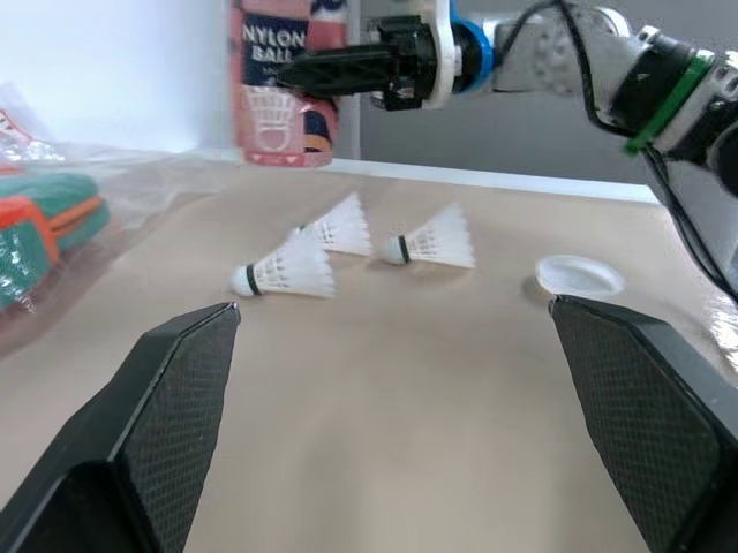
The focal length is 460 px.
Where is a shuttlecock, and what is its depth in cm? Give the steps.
Pixel: (295, 270)
Opposite edges: (247, 264), (329, 264)
Size in the image = 329 − 247 = 82 px
True size ≈ 6.8 cm
Depth = focal length × true size ÷ size in the image = 460 × 6.8 ÷ 82 = 38.1 cm
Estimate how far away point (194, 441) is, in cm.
7.4
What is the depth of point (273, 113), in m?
0.330
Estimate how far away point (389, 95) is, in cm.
34.3
